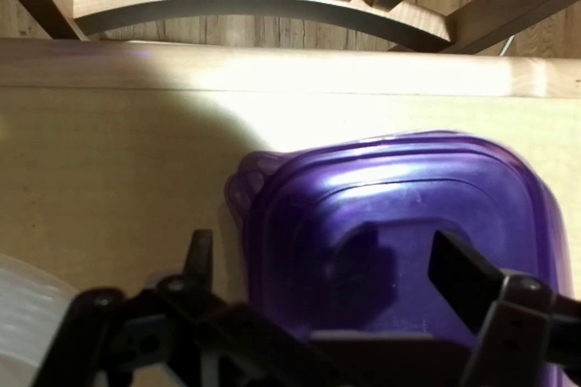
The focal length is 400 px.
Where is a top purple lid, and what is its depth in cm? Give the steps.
Location: (413, 259)
Endpoints: (245, 263), (562, 223)
Span in the image = √((562 - 245)² + (263 - 223)²) = 320 px
Actual span ≈ 17.9 cm
Depth = focal length · actual span / span in the image = 400 · 17.9 / 320 = 22.4 cm
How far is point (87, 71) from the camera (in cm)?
20.8
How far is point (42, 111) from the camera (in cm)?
20.8
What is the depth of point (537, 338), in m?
0.087
